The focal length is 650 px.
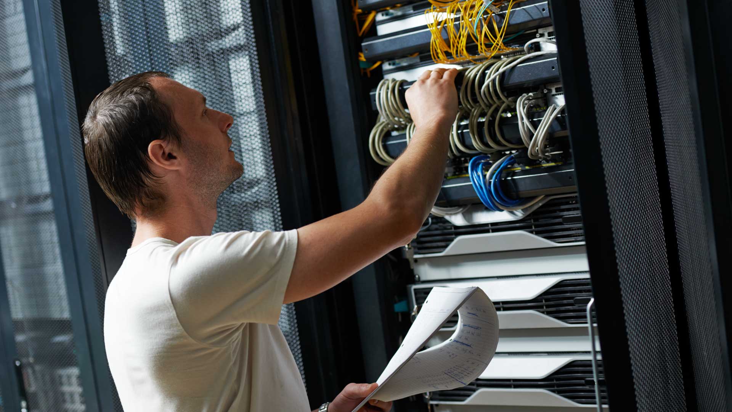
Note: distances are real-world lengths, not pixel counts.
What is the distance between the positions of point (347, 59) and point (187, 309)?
35.6 inches

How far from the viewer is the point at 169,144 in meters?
1.07

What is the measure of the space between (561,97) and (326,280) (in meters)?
0.75

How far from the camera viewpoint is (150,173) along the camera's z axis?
1.07 meters

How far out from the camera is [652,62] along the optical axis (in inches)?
40.8

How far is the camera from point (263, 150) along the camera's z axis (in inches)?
62.9

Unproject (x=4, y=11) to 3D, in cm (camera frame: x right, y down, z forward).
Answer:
(-78, -42, 139)

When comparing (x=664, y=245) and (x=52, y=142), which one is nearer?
(x=664, y=245)

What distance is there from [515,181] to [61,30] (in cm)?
97

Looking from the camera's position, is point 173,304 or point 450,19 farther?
point 450,19

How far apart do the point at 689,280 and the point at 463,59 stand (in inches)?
27.4

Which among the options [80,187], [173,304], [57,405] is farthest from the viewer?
[57,405]

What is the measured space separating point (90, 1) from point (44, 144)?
11.8 inches

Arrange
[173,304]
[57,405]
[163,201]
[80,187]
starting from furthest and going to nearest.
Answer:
[57,405] > [80,187] > [163,201] > [173,304]

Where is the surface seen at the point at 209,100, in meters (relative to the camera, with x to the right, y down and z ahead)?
(-0.36, -0.24, 1.51)

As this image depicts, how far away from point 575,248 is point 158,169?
90cm

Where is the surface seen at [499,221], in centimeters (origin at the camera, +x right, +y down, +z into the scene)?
(31, 4, 152)

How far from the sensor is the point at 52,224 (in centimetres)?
140

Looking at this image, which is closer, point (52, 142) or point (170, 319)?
point (170, 319)

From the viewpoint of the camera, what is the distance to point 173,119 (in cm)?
109

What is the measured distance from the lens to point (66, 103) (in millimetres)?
1236

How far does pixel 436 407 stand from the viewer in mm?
1672

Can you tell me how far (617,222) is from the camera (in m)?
0.86
